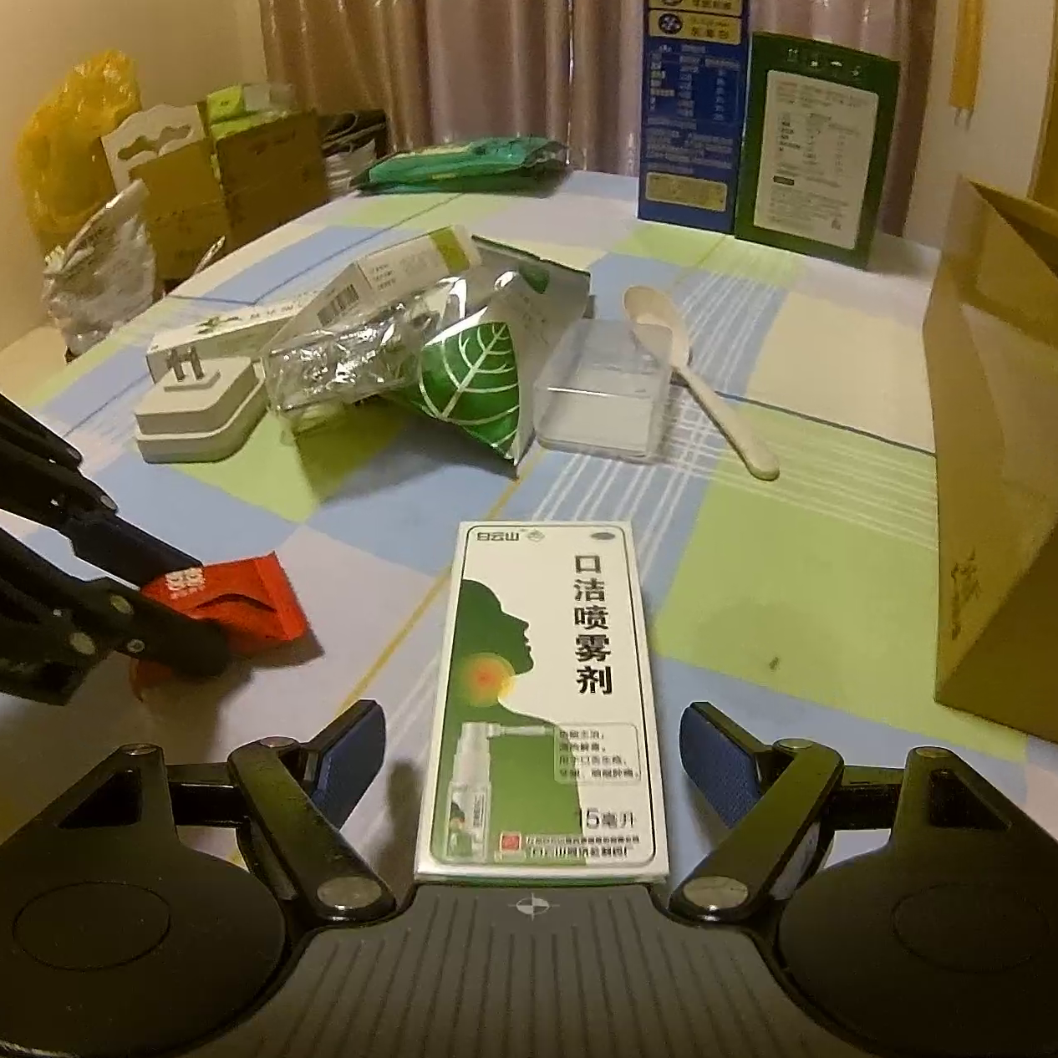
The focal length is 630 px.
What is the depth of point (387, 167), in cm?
58.9
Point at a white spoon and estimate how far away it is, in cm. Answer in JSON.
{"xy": [647, 307], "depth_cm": 34.4}
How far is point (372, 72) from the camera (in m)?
1.32
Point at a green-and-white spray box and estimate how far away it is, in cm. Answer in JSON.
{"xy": [544, 779], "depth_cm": 13.6}
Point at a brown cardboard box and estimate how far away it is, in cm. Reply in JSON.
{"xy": [271, 167], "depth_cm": 105.5}
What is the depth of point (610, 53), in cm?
109.8
